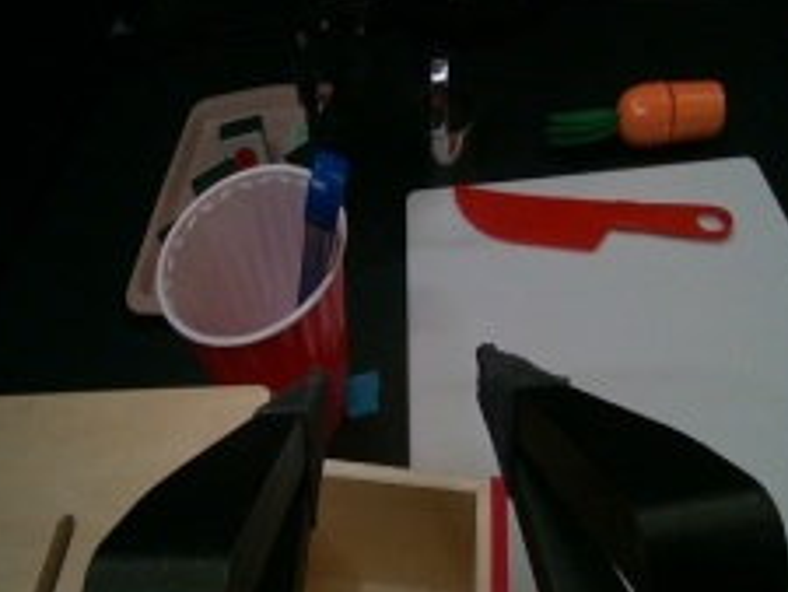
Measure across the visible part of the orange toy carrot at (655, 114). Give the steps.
Physical size ≈ 12.3 cm
Opposite edges: (550, 123), (721, 109)
Apparent size = √((721 - 550)² + (123 - 109)²) = 172 px
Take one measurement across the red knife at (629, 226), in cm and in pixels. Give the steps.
Physical size ≈ 18.1 cm
Opposite edges: (465, 214), (730, 234)
Apparent size = √((730 - 465)² + (234 - 214)²) = 266 px
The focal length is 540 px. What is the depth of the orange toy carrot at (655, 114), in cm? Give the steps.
Depth = focal length × physical size / apparent size = 540 × 12.3 / 172 = 38.6 cm
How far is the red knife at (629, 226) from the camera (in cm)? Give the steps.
Depth = focal length × physical size / apparent size = 540 × 18.1 / 266 = 36.7 cm
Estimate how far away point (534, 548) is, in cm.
11.6
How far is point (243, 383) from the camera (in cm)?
25.8
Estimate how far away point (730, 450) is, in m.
0.289
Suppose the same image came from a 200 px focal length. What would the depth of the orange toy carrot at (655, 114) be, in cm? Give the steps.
Depth = focal length × physical size / apparent size = 200 × 12.3 / 172 = 14.3 cm
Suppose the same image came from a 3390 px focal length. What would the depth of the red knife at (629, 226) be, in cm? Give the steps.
Depth = focal length × physical size / apparent size = 3390 × 18.1 / 266 = 230.7 cm
